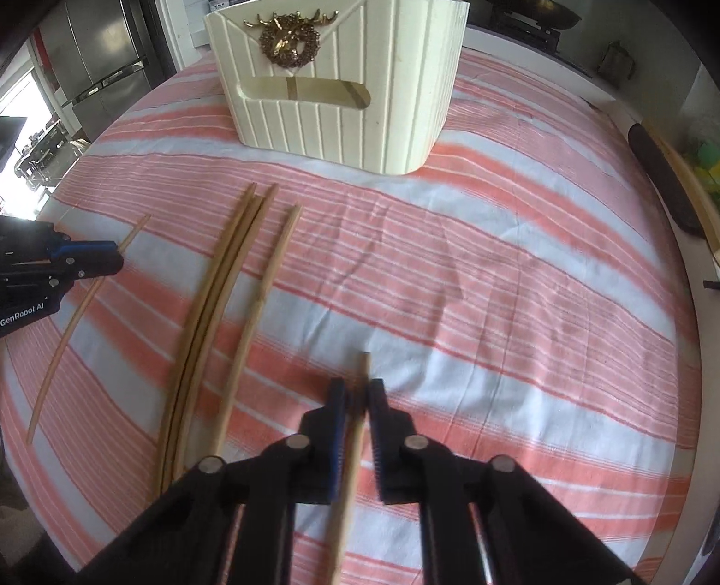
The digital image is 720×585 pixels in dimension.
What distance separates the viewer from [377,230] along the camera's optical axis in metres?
0.16

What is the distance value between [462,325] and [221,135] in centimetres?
24.8

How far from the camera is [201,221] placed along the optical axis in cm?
16.1

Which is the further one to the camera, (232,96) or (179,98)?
(179,98)

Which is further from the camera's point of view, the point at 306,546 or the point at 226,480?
the point at 306,546

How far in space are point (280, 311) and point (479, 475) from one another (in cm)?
11.2

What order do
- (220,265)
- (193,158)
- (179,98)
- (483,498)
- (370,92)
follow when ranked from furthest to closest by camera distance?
(179,98), (193,158), (220,265), (370,92), (483,498)

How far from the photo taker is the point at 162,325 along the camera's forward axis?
13.0 cm

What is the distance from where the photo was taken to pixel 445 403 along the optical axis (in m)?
0.12

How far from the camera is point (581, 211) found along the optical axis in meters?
0.17

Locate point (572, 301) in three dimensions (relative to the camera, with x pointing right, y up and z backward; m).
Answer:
(0.131, -0.003, -0.139)

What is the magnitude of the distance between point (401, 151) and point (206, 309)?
0.14 metres

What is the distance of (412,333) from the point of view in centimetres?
13.2

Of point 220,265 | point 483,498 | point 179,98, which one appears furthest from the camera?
point 179,98

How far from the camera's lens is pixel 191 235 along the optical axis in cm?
15.6

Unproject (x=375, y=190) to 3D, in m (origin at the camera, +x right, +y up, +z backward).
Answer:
(0.010, 0.064, -0.170)

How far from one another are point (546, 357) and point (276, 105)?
0.721ft

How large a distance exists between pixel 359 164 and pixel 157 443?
20.4 cm

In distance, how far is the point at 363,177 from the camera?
0.576ft

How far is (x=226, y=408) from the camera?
11.3 centimetres

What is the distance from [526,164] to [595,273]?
0.342 ft

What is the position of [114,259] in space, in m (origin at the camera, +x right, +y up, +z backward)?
(-0.170, 0.027, -0.141)

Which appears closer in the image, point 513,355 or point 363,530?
point 363,530
